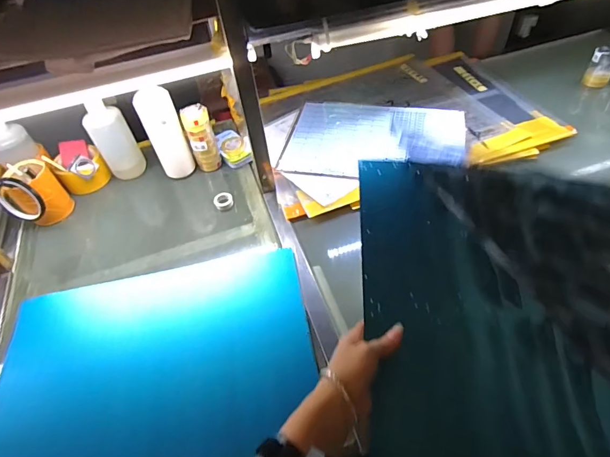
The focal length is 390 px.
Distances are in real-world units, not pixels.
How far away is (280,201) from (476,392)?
0.46m

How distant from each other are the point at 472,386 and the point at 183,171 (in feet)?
2.14

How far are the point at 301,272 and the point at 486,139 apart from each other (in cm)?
48.8

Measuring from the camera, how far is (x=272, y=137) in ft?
2.89

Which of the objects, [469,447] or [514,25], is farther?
[514,25]

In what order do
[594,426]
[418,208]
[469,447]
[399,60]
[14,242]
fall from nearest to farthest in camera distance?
[594,426] < [469,447] < [418,208] < [14,242] < [399,60]

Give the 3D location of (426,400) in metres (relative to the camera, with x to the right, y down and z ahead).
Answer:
(0.150, 0.212, 0.474)

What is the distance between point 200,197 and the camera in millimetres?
858

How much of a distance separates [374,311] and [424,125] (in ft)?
1.76

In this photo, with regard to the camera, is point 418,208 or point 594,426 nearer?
point 594,426

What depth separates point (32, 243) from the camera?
735 millimetres

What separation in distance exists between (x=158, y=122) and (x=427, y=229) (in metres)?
0.53

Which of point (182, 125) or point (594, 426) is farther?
point (182, 125)

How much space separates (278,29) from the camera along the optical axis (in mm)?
583

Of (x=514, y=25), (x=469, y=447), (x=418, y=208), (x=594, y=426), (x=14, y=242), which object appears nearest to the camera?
(x=594, y=426)

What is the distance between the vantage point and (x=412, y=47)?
179.9 centimetres

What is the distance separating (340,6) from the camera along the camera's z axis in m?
2.01

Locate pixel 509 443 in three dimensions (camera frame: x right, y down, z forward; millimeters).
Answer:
(227, 239, 424)

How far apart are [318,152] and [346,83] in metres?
0.29

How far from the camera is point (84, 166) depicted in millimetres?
779

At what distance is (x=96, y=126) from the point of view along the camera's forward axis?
0.76 meters

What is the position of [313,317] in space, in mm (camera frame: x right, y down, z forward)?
(12, 135, 587)

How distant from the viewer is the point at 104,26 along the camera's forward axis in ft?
3.08
